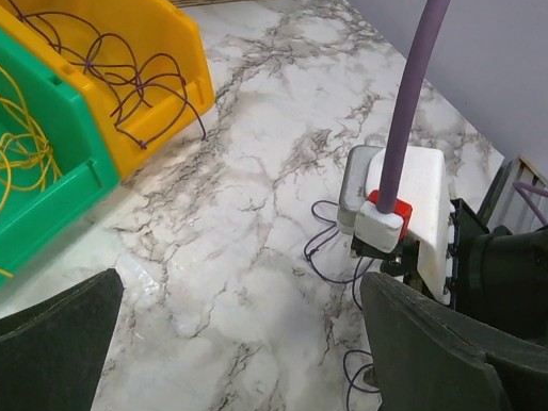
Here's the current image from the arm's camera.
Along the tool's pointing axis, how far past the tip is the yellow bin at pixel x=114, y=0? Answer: Approximately 27.0 centimeters
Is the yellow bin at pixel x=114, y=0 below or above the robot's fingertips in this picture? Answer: Above
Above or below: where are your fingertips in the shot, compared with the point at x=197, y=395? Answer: Above
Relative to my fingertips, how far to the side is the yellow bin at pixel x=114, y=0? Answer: Left 11.0 centimeters
